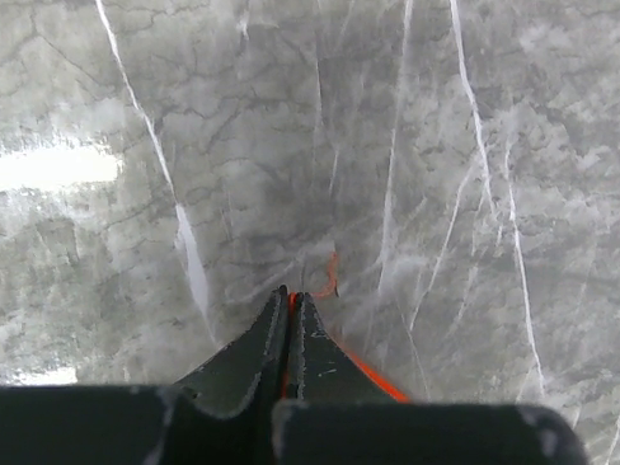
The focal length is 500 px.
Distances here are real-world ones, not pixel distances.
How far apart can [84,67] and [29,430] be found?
0.118 m

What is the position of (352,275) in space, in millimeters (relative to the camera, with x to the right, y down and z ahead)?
(14, 14, 159)

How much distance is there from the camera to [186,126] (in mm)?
137

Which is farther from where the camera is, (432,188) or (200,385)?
(432,188)

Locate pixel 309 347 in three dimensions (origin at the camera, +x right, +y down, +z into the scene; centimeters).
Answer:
(0.0, 2.3, 9.9)

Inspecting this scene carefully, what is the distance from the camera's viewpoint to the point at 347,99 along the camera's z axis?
149 millimetres

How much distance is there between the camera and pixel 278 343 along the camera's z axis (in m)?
0.103

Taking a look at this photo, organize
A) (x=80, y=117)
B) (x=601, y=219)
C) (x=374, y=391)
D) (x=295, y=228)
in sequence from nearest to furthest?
(x=374, y=391)
(x=80, y=117)
(x=295, y=228)
(x=601, y=219)

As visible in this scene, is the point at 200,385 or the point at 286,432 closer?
the point at 286,432

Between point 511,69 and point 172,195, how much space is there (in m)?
0.115

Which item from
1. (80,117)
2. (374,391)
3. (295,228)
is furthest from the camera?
(295,228)

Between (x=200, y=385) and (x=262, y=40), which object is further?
(x=262, y=40)

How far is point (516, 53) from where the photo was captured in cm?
16.1

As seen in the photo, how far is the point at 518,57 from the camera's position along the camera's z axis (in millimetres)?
162

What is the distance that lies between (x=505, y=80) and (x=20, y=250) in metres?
0.153

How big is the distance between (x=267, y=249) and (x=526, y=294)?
0.097m

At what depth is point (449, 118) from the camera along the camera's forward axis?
0.159m

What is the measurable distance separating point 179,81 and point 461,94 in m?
0.087

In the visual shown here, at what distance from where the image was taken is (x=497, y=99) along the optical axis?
0.162m

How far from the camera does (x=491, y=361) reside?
179 millimetres

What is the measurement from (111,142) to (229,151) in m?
0.031

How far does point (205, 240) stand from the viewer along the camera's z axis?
5.67 inches

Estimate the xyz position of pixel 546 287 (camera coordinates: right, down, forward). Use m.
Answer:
(0.087, 0.020, 0.181)
